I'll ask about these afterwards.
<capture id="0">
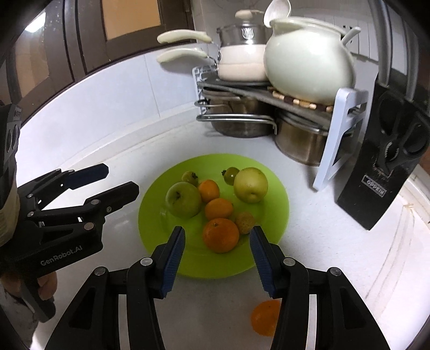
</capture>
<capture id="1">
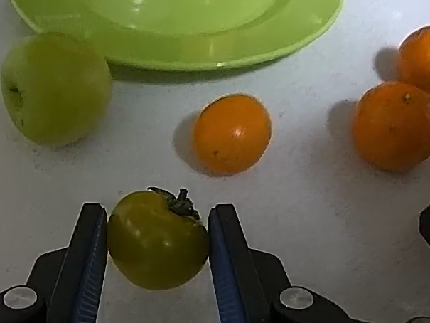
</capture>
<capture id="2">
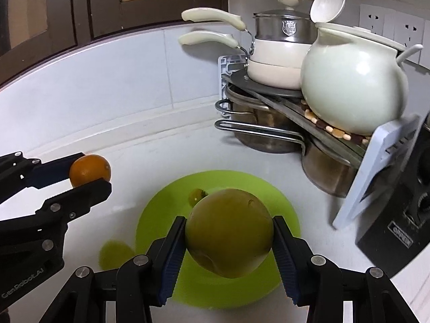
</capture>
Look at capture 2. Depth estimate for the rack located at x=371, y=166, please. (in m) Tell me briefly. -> About 0.178m from the camera.
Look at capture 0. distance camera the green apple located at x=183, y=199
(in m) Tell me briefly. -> 0.207m, roughly.
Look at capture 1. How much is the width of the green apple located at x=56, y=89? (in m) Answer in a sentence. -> I'd estimate 0.048m.
